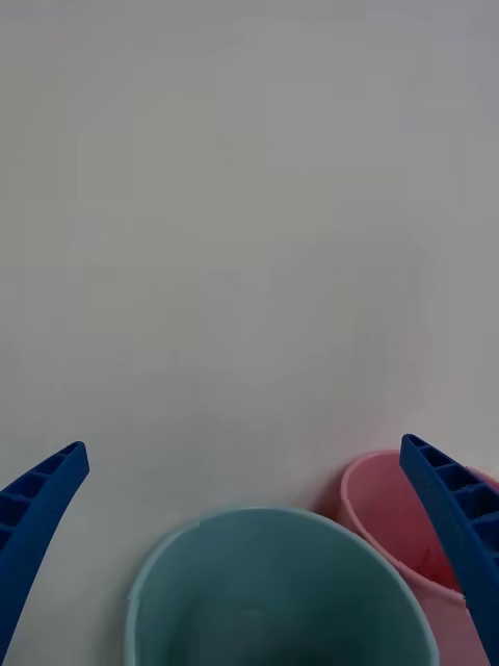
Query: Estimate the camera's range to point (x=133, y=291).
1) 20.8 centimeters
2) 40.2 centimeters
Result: 1
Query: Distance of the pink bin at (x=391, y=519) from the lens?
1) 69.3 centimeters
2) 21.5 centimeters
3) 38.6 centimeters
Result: 3
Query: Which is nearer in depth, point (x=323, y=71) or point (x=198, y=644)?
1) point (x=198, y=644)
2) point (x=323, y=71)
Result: 2
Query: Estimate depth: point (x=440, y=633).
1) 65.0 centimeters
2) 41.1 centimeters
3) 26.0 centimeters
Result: 3
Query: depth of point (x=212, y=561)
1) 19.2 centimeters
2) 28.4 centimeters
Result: 2
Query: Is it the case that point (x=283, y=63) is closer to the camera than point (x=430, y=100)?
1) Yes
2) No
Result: 1
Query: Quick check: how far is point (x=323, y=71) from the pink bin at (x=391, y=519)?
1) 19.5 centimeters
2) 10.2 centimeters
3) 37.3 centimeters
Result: 3
